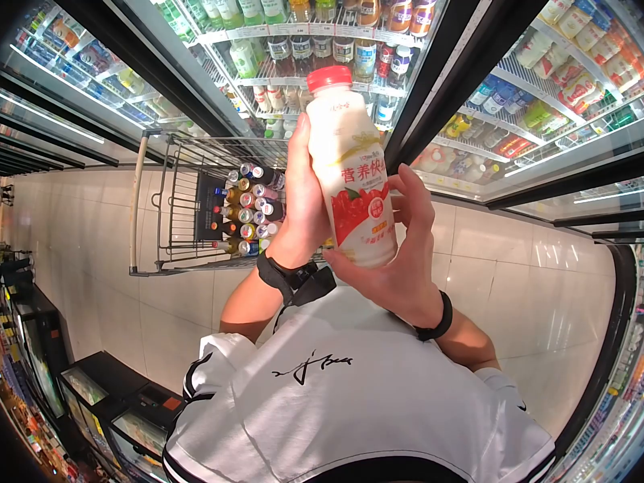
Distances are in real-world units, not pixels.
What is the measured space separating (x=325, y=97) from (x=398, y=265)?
0.164m

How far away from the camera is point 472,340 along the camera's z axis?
0.300m

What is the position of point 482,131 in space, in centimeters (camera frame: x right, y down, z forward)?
(66.7, -45.8, 80.1)

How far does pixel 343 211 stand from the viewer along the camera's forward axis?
0.220m

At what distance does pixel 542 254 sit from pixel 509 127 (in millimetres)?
3473

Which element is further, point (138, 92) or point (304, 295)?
point (138, 92)

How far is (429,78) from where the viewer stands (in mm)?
362

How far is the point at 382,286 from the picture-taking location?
0.226 m

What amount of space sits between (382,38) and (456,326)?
63.4cm

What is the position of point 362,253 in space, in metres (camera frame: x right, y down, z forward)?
(0.038, 0.011, 0.235)

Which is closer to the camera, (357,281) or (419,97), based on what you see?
(357,281)

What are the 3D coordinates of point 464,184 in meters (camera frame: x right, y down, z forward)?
(0.727, -0.285, 1.086)

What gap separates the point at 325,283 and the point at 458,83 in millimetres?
426

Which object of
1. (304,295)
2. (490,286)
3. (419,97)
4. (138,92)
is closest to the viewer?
(304,295)

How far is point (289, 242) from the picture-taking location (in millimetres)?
263

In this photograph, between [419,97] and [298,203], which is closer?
[298,203]

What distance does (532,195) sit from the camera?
0.784 m

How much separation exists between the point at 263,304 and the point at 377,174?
236mm

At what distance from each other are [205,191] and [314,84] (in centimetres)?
81.1

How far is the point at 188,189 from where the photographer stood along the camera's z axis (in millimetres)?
797

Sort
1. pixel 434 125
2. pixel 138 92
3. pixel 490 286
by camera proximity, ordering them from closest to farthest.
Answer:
1. pixel 434 125
2. pixel 138 92
3. pixel 490 286

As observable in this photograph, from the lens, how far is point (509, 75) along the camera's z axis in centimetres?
41.6

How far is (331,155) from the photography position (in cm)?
19.6
